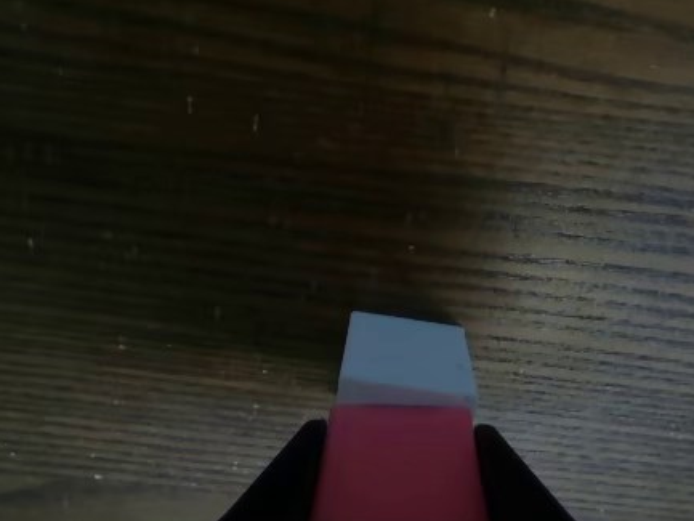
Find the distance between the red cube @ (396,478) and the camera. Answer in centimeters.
7.2 cm
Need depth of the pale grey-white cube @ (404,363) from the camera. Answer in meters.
0.097 m
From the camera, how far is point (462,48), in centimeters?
9.7 cm
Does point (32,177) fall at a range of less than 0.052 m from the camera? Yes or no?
no
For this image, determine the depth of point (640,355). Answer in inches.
4.6 in
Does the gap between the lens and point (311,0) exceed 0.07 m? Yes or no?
yes
